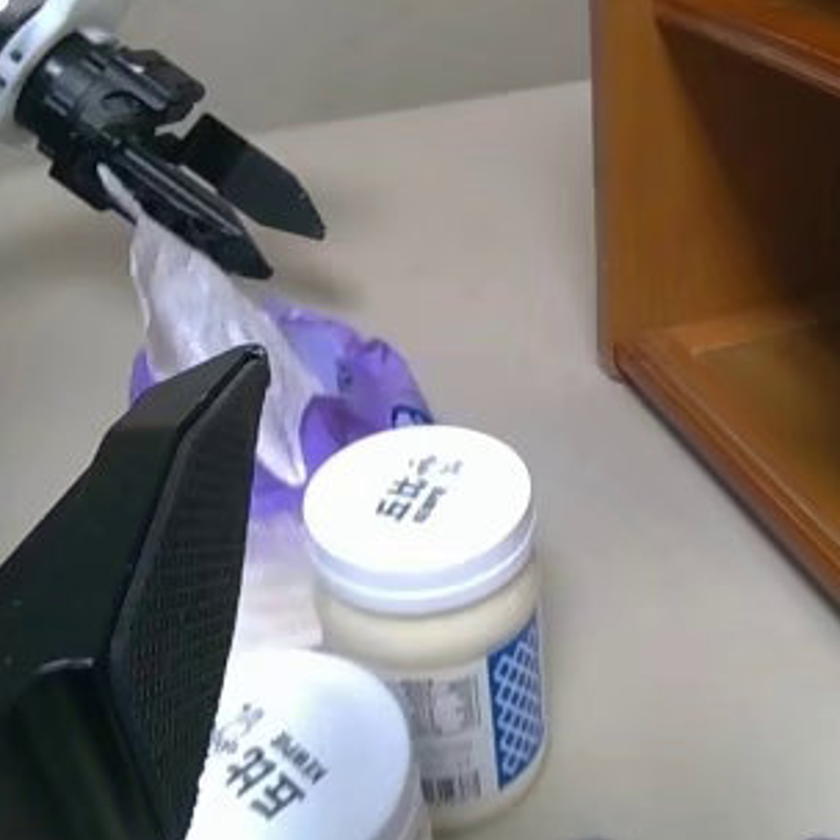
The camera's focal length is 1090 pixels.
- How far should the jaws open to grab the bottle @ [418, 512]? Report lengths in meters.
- Around 0.051 m across.
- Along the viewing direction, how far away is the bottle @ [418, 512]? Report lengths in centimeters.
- Around 26.1 cm.
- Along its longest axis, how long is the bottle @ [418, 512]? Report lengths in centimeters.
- It's 10.5 cm long.
